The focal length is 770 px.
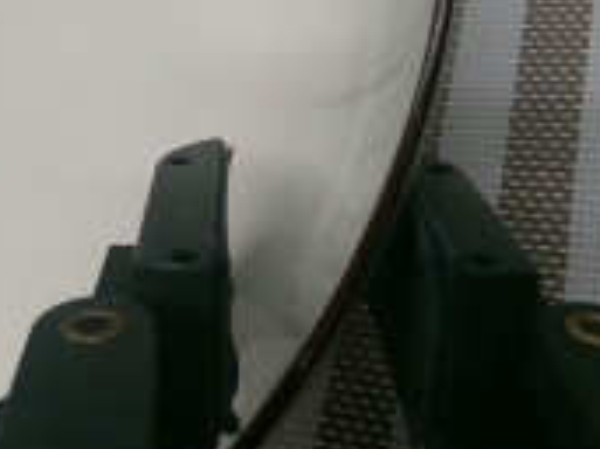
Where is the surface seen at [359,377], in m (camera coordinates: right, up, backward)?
(0.009, -0.025, -0.127)

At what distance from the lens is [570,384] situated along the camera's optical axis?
6.5 cm

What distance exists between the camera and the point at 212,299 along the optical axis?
0.075 metres

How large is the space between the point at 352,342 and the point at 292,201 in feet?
0.091

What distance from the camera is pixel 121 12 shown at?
158mm

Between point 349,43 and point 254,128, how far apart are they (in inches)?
0.95

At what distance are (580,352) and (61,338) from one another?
46 mm

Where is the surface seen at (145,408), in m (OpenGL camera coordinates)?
(-0.012, -0.015, -0.061)

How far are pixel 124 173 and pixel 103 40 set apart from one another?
3.2cm

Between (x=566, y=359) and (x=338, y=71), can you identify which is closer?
(x=566, y=359)

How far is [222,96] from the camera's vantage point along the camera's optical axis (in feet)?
0.444

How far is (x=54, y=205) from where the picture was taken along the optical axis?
156 millimetres

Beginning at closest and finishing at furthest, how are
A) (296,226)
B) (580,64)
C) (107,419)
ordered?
(107,419) < (296,226) < (580,64)

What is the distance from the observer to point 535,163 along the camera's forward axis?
13.0cm

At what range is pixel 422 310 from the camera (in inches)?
3.14

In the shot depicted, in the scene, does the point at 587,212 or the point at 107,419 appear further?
the point at 587,212

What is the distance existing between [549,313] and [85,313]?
44mm

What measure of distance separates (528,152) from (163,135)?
66mm

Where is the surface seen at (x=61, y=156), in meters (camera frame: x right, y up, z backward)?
(-0.051, 0.015, -0.159)

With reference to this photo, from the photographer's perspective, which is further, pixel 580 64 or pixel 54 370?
pixel 580 64

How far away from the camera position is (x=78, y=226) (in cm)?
15.0

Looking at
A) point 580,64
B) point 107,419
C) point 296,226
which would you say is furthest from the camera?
point 580,64

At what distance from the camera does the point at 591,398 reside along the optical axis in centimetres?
6.3
